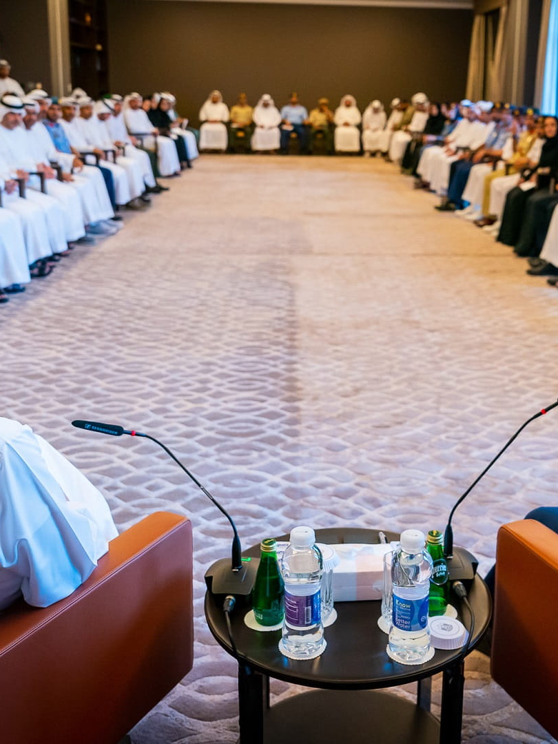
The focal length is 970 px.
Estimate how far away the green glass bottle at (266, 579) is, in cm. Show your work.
Edges: (268, 538), (268, 627)
Physical size ≈ 15.0 cm
Size in the image = 627 − 538 = 89 px
Depth = focal length × physical size ÷ size in the image = 970 × 15.0 ÷ 89 = 163.5 cm
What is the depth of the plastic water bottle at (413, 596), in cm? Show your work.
Edges: (410, 529), (410, 664)
Physical size ≈ 22.0 cm
Size in the image = 664 − 529 = 135 px
Depth = focal length × physical size ÷ size in the image = 970 × 22.0 ÷ 135 = 158.1 cm
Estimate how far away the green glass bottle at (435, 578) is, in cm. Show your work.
Edges: (435, 530), (439, 615)
Physical size ≈ 15.2 cm
Size in the image = √((439 − 435)² + (615 − 530)²) = 85 px
Depth = focal length × physical size ÷ size in the image = 970 × 15.2 ÷ 85 = 173.5 cm
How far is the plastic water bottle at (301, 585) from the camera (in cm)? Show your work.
Edges: (300, 526), (302, 659)
Physical size ≈ 21.6 cm
Size in the image = √((302 − 300)² + (659 − 526)²) = 133 px
Depth = focal length × physical size ÷ size in the image = 970 × 21.6 ÷ 133 = 157.5 cm
